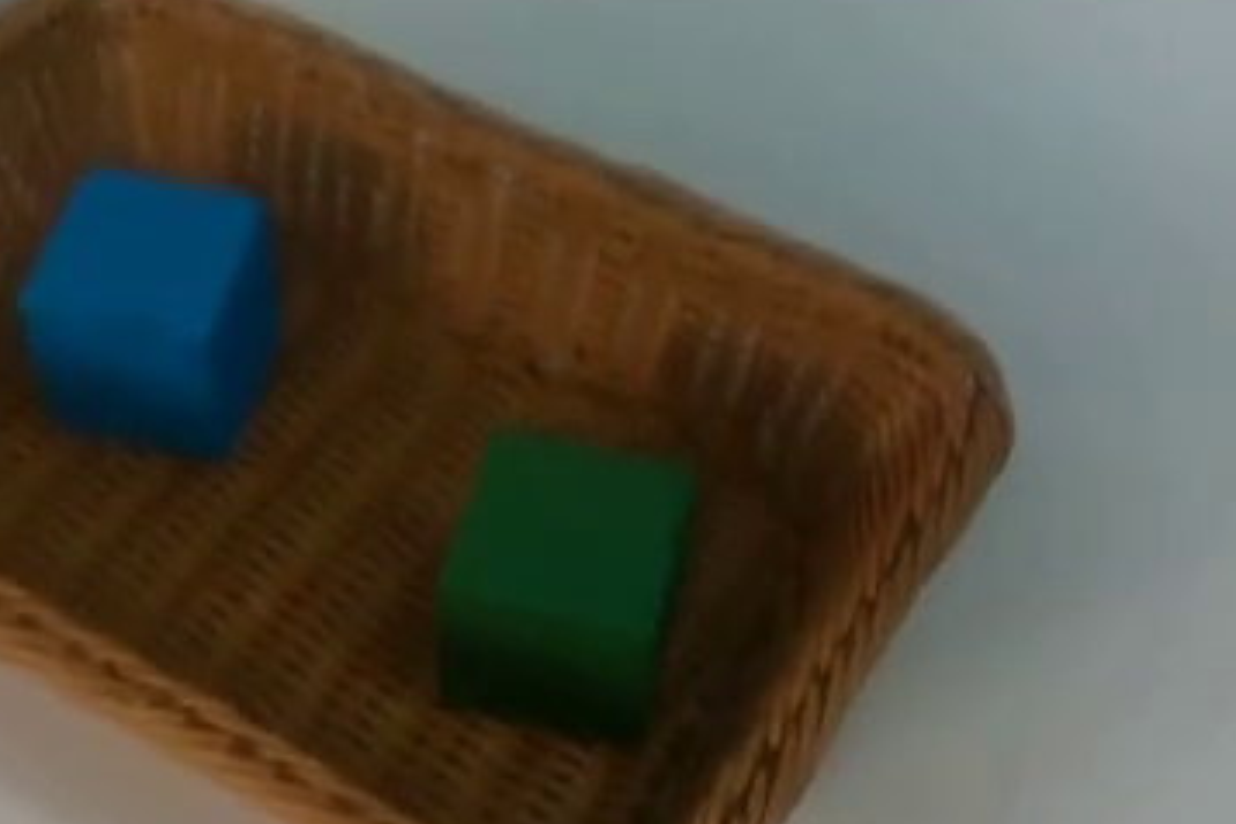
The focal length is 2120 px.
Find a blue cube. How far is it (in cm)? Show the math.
Location: (150, 292)
Opposite edges: (124, 440), (176, 182)
Size in pixels = sqrt((176 - 124)^2 + (440 - 182)^2) = 263 px
Real size: about 6.9 cm
Depth = focal length * real size / size in pixels = 2120 * 6.9 / 263 = 55.6 cm
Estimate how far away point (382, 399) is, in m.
0.573
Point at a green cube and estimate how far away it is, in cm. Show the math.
Location: (559, 576)
Opposite edges: (531, 723), (587, 441)
Size in pixels = sqrt((587 - 531)^2 + (723 - 441)^2) = 288 px
Real size: about 6.9 cm
Depth = focal length * real size / size in pixels = 2120 * 6.9 / 288 = 50.8 cm
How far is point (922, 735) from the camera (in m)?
0.524
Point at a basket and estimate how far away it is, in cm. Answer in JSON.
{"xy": [489, 275], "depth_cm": 57.2}
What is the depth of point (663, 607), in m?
0.476
